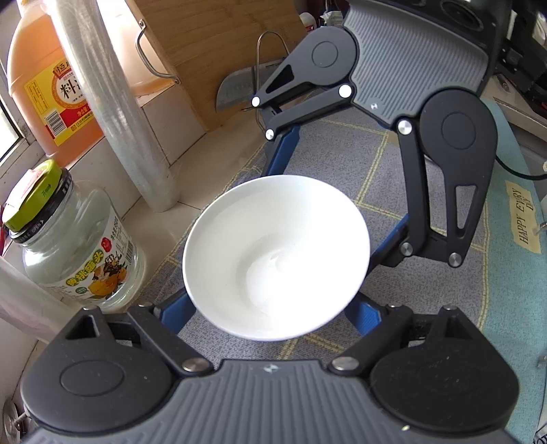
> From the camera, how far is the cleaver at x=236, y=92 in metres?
0.307
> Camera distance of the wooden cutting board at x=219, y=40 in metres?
0.272
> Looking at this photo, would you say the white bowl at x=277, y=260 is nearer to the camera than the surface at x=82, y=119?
Yes
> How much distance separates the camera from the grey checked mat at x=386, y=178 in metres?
0.277
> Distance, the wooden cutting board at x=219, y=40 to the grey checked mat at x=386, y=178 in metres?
0.286
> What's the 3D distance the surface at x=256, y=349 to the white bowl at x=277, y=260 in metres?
0.075
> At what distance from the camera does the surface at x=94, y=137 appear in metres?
0.242
